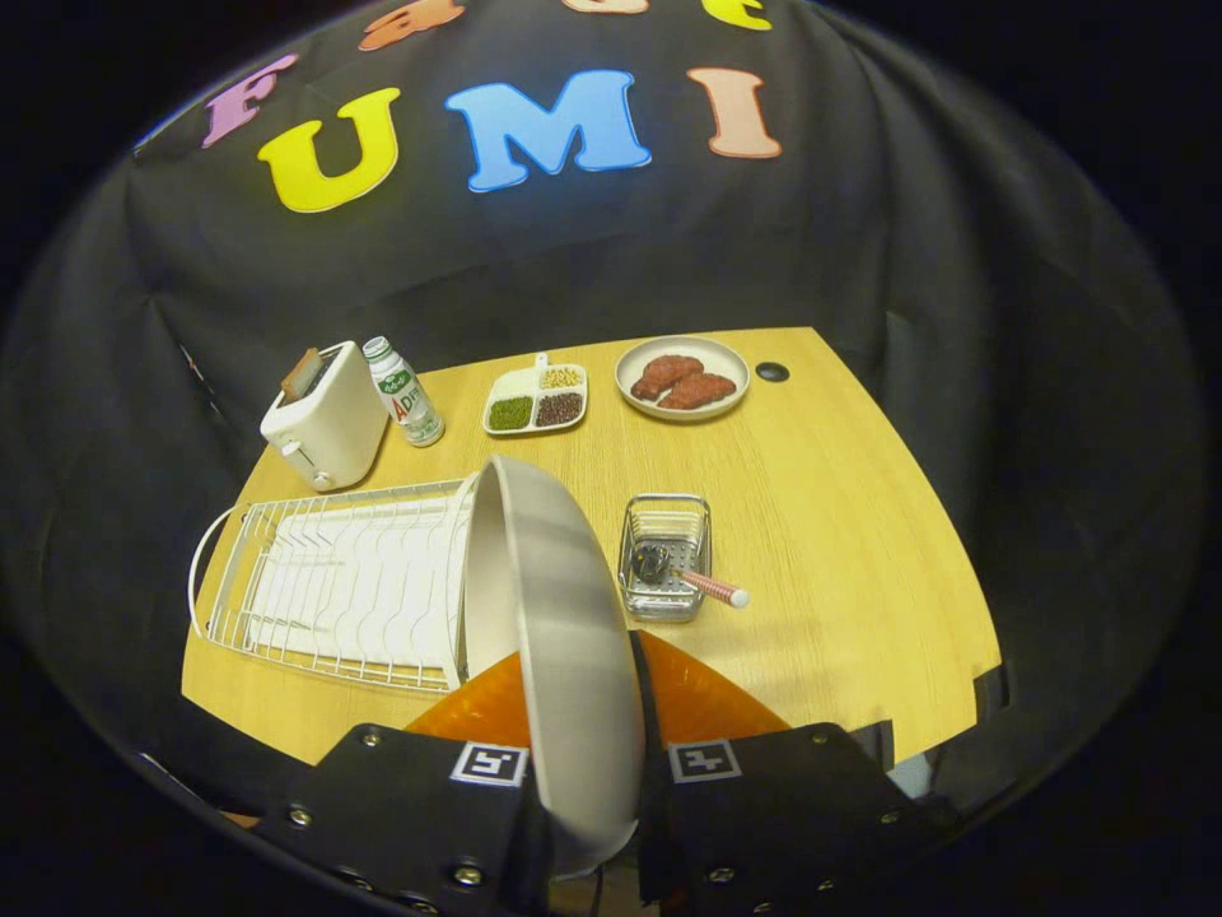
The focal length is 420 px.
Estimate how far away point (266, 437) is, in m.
0.451
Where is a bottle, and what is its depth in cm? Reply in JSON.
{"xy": [401, 390], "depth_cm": 51.7}
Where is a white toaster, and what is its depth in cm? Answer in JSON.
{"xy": [321, 428], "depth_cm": 47.2}
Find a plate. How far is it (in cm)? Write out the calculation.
Pixel: (718, 358)
Opposite edges: (615, 378), (750, 378)
Size in pixels = 750 − 615 = 135 px
Real size ≈ 20.9 cm
Distance from the camera = focal length × real size / size in pixels = 420 × 20.9 / 135 = 65.0 cm
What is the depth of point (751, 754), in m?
0.062
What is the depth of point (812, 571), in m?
0.391
